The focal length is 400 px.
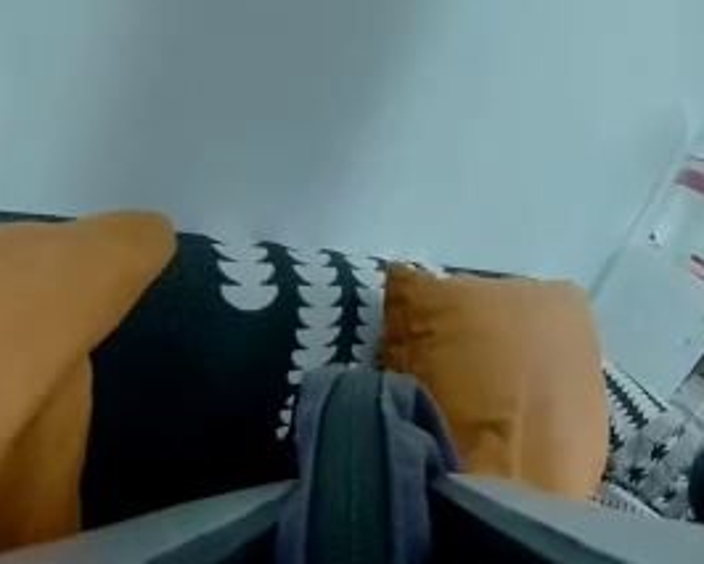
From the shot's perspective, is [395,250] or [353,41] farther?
[395,250]

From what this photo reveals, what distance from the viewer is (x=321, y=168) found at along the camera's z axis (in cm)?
34.5

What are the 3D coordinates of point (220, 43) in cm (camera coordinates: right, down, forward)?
(-8.9, -16.0, 24.1)

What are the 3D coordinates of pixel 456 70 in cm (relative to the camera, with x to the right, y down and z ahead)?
(10.4, -21.7, 37.1)

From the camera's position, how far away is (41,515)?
9.7 cm

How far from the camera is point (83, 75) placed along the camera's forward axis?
20.3 cm

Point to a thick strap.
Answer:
(361, 485)

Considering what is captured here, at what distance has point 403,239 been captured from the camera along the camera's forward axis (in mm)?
466

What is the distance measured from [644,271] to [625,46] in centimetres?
79.8

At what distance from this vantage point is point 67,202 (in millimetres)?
237

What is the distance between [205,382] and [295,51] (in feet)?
0.827

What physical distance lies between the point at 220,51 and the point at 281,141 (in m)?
0.085

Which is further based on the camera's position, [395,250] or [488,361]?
[395,250]

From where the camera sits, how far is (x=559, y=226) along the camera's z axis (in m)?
0.740

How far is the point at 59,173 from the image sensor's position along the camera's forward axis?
224 mm

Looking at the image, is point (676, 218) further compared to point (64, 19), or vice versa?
point (676, 218)

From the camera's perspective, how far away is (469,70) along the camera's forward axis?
381mm

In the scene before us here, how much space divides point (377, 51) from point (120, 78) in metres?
0.202
